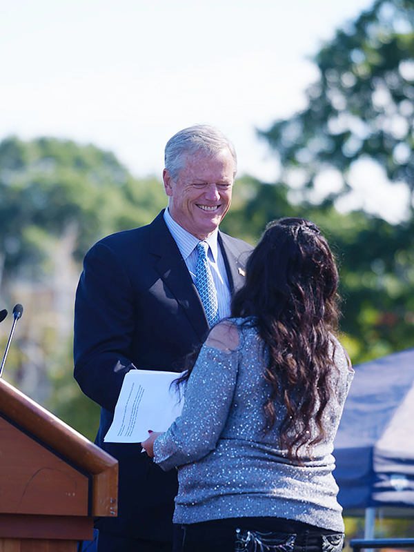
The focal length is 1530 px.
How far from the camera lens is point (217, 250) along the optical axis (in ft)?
19.5

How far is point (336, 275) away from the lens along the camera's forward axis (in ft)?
13.8

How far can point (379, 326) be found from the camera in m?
34.2

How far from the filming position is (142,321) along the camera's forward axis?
5211 millimetres

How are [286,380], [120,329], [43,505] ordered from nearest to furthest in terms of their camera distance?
[43,505]
[286,380]
[120,329]

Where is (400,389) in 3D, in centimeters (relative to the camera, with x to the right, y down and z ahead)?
(161, 95, 1278)

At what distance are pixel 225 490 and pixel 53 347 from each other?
7340 centimetres

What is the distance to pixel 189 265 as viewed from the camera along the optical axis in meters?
5.68

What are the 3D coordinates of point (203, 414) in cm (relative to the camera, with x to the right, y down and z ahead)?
(-1, 34, 381)

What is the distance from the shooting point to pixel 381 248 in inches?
1314

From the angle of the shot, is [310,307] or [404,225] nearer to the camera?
[310,307]

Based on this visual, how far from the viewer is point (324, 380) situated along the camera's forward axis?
3.96m

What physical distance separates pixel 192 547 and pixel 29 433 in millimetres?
766

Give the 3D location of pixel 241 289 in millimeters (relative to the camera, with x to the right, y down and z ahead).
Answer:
(93, 37, 4184)

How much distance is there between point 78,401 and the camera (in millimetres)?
49781

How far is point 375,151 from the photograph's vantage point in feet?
112

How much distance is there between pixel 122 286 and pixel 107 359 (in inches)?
15.7

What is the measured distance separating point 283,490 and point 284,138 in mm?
32516

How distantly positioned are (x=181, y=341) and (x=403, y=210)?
29.0 metres

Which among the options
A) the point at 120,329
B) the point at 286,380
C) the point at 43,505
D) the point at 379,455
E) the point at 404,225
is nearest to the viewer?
the point at 43,505

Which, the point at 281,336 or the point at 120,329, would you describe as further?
the point at 120,329

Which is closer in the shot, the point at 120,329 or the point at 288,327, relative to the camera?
the point at 288,327

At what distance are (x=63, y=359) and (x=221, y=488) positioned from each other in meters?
56.2
